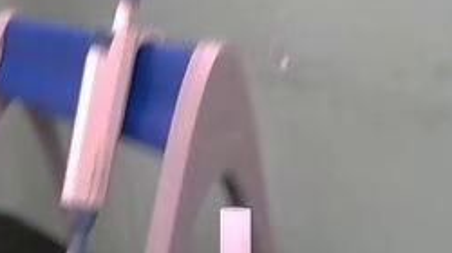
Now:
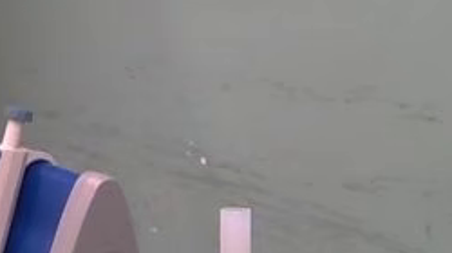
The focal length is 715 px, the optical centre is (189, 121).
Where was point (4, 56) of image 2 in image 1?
out of view
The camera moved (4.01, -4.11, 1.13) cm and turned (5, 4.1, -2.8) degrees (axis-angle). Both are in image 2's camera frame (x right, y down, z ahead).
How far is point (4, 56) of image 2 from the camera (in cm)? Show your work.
In image 1: out of view, so can't triangulate
Depth ≈ 120.7 cm
